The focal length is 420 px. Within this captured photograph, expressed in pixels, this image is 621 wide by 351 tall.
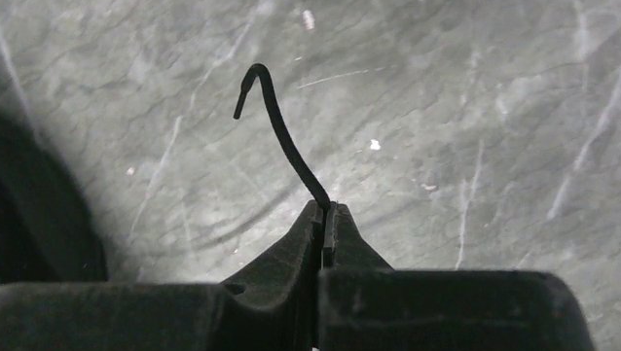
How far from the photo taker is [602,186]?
0.646 feet

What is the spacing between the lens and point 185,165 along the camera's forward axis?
0.233 m

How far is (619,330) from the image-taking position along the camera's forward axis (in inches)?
9.14

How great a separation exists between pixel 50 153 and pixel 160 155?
2.52 inches

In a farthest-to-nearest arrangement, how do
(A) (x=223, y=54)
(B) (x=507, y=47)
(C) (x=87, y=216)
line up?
(C) (x=87, y=216), (A) (x=223, y=54), (B) (x=507, y=47)

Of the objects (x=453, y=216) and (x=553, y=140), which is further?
(x=453, y=216)

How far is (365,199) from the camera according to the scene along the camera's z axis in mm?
223

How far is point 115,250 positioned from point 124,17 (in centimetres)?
14.0

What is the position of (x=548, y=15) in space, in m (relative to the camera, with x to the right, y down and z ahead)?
(0.102, -0.068, 0.169)

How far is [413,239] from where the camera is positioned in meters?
0.229

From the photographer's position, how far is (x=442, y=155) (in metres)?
0.205

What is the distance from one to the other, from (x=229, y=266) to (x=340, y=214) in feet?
0.501

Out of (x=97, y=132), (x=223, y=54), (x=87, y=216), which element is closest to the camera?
(x=223, y=54)

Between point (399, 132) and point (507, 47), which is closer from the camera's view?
point (507, 47)

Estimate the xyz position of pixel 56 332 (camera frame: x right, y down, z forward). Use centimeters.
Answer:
(-1.9, 1.2, 3.3)

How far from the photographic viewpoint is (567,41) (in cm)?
17.2

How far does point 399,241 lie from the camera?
0.231 meters

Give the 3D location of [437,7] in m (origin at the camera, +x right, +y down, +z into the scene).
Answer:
(0.055, -0.073, 0.176)

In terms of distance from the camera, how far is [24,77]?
22.6cm

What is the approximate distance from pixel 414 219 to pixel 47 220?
0.194 m

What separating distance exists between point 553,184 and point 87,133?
24.4cm

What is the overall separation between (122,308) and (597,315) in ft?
0.904
